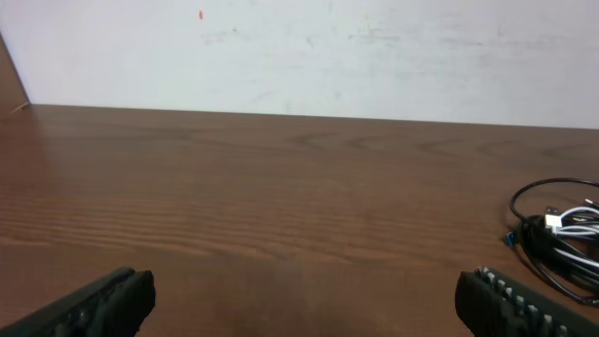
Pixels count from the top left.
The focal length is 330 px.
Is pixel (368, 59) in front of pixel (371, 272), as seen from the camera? No
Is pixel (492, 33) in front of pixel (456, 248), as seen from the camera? No
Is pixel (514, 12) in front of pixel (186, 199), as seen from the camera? No
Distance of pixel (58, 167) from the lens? Pixel (58, 167) sits about 449 mm away.
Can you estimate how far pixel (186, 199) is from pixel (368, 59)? It comes to 370 mm.
